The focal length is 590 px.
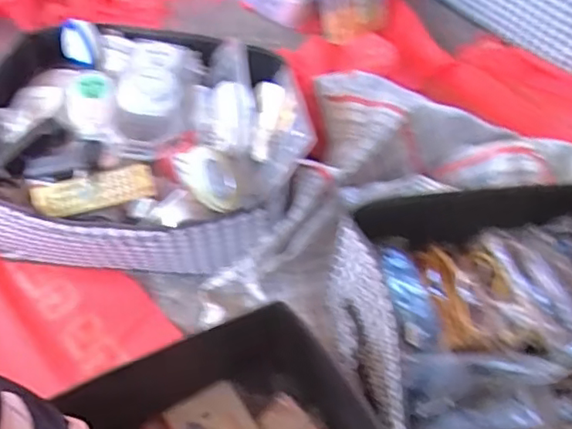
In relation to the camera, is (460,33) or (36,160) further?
(460,33)

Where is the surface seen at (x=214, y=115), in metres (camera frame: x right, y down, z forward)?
(-0.099, -0.137, 0.814)

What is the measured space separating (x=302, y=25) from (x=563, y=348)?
0.796 metres

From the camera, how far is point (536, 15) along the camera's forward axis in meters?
1.149

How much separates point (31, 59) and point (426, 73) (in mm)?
720

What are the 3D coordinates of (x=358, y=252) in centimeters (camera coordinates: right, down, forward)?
(8.6, 4.5, 70.1)

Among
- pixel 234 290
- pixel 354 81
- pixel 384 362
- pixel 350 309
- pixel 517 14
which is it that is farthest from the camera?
pixel 517 14

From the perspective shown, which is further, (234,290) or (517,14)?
(517,14)

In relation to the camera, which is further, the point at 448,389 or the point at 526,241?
the point at 526,241

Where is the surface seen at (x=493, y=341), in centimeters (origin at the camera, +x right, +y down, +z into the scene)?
(24.1, 14.7, 68.6)

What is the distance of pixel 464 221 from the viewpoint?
76.3 centimetres

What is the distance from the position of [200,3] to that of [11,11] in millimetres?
364

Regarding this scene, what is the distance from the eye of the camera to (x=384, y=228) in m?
0.744

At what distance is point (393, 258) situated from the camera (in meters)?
0.722

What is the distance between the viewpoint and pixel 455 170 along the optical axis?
877 millimetres

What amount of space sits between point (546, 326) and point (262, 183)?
0.389 meters

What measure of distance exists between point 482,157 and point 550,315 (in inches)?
9.68

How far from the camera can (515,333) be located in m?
0.682

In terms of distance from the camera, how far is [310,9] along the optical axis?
3.815 feet

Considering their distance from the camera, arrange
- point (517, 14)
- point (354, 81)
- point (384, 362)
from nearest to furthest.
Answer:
point (384, 362), point (354, 81), point (517, 14)

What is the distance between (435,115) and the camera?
90.3 cm

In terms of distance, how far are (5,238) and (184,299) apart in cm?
26.0

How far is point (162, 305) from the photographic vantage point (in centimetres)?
87.4
